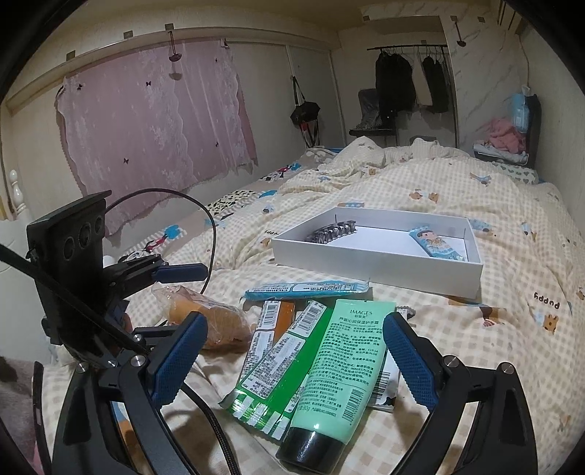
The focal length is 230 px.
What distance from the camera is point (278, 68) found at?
1632 millimetres

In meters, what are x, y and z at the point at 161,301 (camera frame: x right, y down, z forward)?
(-0.117, 0.046, 0.171)

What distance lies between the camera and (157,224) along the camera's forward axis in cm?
133.2

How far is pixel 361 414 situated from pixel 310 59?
2.861 metres

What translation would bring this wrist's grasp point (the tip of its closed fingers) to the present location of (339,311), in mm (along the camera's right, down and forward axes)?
(35, 12, 45)

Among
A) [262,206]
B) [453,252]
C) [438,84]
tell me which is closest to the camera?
[453,252]

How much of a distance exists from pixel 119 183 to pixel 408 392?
5.169 feet

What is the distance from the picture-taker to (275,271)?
0.284 meters

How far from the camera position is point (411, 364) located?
76mm

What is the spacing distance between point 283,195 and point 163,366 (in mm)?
758

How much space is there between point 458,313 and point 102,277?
33.8 cm

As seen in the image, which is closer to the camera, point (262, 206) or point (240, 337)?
point (240, 337)

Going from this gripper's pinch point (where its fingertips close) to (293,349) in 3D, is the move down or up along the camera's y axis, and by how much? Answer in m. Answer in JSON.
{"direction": "down", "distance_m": 0.033}

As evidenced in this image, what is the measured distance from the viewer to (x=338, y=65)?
2.104m

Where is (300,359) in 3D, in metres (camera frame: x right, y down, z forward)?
(0.004, 0.074, 0.141)

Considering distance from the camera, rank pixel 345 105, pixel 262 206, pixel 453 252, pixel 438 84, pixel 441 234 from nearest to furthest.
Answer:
1. pixel 453 252
2. pixel 441 234
3. pixel 262 206
4. pixel 438 84
5. pixel 345 105

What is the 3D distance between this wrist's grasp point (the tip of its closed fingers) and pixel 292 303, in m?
0.084

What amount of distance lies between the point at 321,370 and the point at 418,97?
7.605ft

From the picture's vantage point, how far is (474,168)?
45.9 centimetres

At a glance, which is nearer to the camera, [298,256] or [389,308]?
[389,308]

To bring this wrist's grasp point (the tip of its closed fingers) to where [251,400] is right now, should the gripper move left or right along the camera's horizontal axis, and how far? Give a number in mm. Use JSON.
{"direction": "left", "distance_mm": 26}

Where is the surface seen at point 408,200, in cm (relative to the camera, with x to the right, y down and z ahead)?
(26.3, -11.6, 46.4)

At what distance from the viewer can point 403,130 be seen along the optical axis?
2.145 m

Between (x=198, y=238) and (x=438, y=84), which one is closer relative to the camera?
(x=198, y=238)

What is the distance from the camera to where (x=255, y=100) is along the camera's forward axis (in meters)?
1.605

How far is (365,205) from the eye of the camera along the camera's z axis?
456mm

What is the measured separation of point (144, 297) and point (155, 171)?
1.163m
